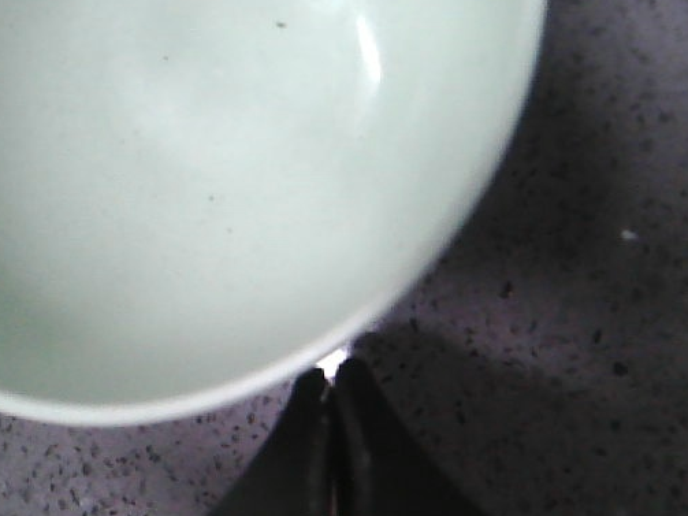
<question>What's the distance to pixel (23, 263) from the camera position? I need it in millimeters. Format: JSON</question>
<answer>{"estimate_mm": 132}</answer>
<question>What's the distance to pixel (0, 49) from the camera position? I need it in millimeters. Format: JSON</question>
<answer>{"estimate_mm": 145}</answer>
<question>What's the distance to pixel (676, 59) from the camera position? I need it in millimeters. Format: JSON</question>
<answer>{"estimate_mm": 143}</answer>
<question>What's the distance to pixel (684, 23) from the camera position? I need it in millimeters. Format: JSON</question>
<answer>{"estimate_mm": 143}</answer>
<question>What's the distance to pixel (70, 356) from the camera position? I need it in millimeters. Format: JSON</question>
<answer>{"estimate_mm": 112}</answer>
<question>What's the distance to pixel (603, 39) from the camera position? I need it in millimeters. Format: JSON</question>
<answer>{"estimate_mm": 145}</answer>
